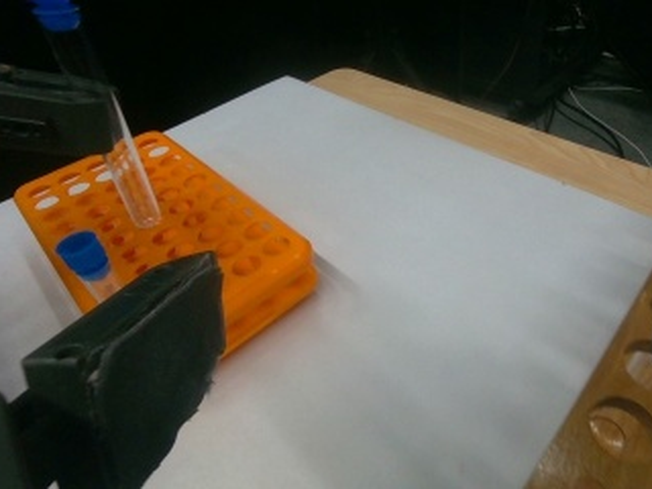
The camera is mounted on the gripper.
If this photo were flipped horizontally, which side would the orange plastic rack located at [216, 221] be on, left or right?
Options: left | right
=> right
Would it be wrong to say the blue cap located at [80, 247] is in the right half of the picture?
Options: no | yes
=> yes
